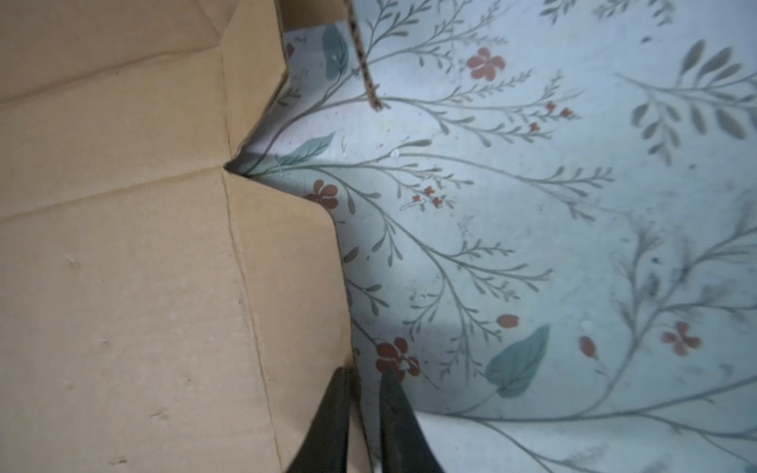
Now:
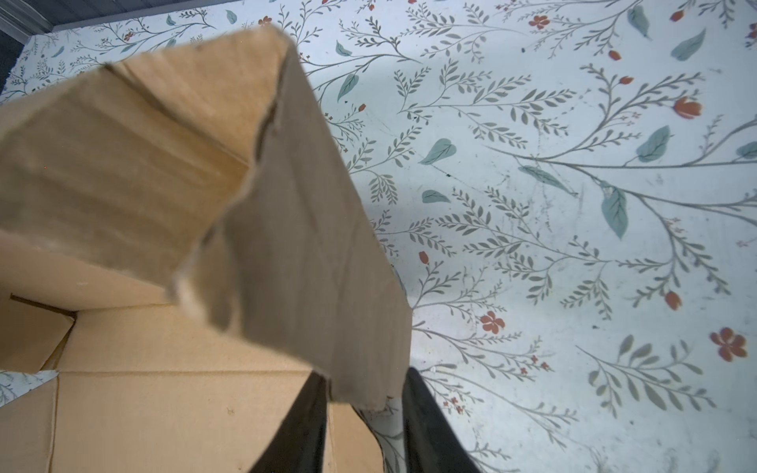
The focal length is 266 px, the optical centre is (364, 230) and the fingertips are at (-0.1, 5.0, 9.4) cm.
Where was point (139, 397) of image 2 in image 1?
out of view
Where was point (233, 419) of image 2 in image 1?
[77, 274]
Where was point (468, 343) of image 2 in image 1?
[449, 104]
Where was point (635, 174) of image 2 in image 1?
out of view
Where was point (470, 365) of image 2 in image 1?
[452, 136]
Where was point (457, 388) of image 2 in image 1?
[433, 172]
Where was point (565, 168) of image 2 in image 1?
out of view
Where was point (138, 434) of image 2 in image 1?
out of view
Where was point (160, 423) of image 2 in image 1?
out of view
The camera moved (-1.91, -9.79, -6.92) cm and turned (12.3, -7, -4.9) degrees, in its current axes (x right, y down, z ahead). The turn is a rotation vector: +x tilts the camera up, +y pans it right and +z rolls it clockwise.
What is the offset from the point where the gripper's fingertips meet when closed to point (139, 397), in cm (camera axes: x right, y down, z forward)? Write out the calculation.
Same point in image 1: out of view, so can't triangulate
Depth by eye ≈ 22.4 cm
Right of the camera ≈ -19.0 cm
Down from the camera ≈ 13.2 cm
Offset = (right, down, depth) - fingertips = (-19.0, 13.2, 22.4) - (-0.1, 5.0, 9.4) = (-18.9, 8.2, 13.0) cm
Would the fingertips close on that exact spot? no
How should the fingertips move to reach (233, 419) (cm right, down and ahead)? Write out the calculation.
Same point in image 1: (77, 274)
Lens distortion: small, but non-square pixels can throw off triangulation
Depth by eye ≈ 20.3 cm
Right of the camera ≈ -10.0 cm
Down from the camera ≈ 13.6 cm
Offset = (right, down, depth) - fingertips = (-10.0, 13.6, 20.3) - (-0.1, 5.0, 9.4) = (-9.9, 8.6, 10.9) cm
Would the fingertips close on that exact spot? no
